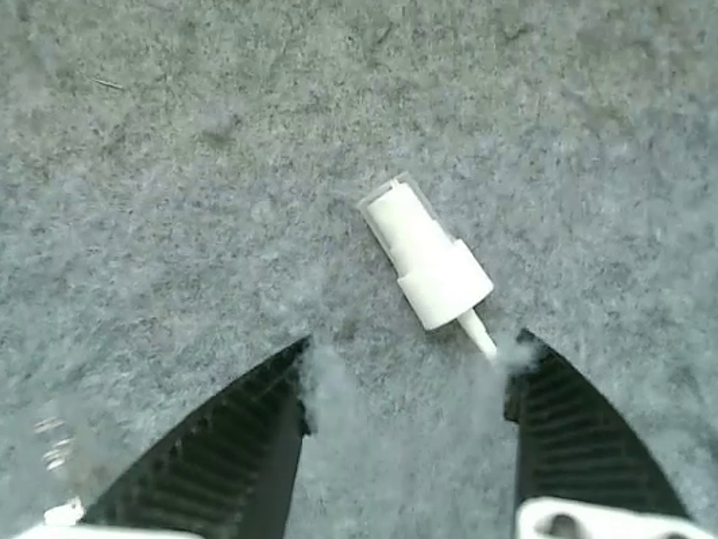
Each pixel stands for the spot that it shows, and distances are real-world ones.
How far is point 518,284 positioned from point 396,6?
0.093 metres

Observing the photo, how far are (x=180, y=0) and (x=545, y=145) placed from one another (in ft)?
0.390

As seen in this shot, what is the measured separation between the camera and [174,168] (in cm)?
18.1

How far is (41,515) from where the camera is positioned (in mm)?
178

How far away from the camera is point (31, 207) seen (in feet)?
0.582

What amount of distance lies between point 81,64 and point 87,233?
50 mm

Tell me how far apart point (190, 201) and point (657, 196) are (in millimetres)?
144

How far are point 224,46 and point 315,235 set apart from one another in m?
0.063

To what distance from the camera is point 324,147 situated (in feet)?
0.605

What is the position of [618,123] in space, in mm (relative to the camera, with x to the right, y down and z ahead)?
(80, -45, 191)

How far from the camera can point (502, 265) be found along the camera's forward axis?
7.43 inches

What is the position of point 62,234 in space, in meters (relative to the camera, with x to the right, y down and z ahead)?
(-0.087, -0.010, 0.178)

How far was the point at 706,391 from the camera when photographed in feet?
0.636

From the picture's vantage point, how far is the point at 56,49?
7.01 inches

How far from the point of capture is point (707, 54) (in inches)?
7.62

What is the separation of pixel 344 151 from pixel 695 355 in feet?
0.414

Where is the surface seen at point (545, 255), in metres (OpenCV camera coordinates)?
(0.058, -0.004, 0.190)

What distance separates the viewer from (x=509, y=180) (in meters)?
0.189
